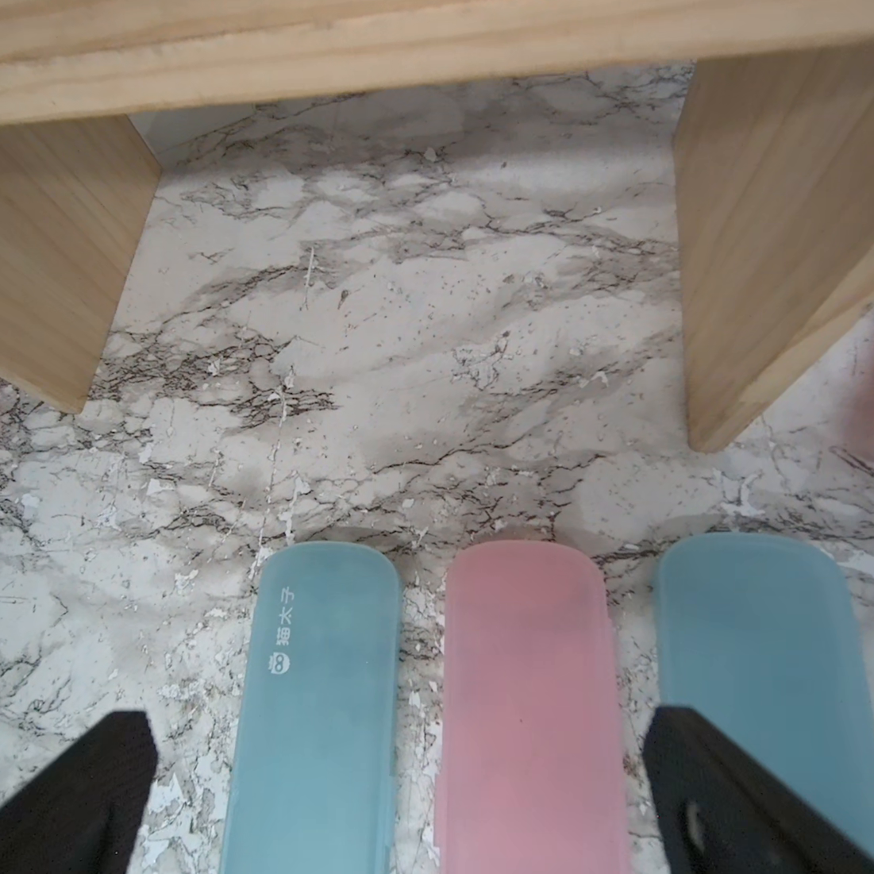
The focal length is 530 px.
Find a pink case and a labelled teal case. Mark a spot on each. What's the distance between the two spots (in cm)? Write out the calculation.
Pink case: at (523, 710), depth ≈ 23.9 cm
Labelled teal case: at (317, 710), depth ≈ 25.2 cm
Gap in the image plane ≈ 9.4 cm
Depth gap = 25.2 − 23.9 = 1.3 cm
Total distance = √(gap in the image plane² + depth gap²) = √(9.4² + 1.3²) = 9.5 cm
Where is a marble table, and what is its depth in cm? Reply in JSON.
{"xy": [359, 340], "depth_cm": 33.5}
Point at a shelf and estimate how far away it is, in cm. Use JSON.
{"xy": [194, 36], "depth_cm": 11.5}
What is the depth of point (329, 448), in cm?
31.4
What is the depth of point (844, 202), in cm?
15.5
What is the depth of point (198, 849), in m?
0.258
